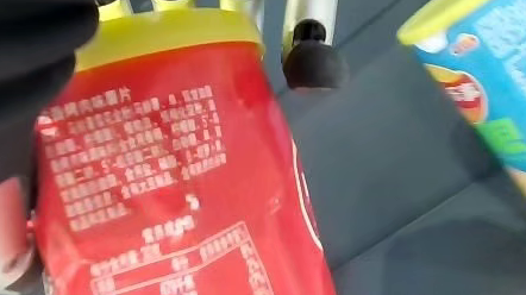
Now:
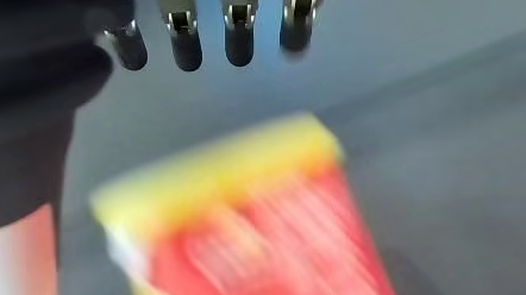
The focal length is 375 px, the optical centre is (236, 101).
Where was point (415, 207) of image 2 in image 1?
[323, 144]
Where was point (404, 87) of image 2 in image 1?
hidden
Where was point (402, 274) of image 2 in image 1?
[328, 185]
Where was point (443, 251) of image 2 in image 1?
[345, 164]
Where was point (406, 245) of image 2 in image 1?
[325, 168]
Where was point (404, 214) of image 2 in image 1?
[318, 151]
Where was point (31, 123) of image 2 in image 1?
on the gripper
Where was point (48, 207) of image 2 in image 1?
on the gripper
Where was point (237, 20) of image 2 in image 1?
moved
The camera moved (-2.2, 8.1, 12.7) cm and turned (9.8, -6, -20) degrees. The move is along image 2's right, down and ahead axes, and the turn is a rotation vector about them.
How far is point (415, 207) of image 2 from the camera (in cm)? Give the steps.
Same point in image 1: (323, 144)
Lens distortion: small
With the camera's turn undone = (323, 144) rotated by (-9.8, 6, 20) degrees = (336, 249)
Disparity in x = 336 − 415 = -79 px
Pixels from centre = 336 − 236 = 100 px
Depth = (focal length × move right − pixels from centre × move ahead) / disparity = (375 × (-2.2) − 100 × 12.7) / (-79) = (-825 − 1270) / (-79) = -2095 / (-79) = 26.5 cm
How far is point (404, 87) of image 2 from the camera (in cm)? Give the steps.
Same point in image 1: hidden, so can't triangulate
Estimated depth ≈ 27.5 cm
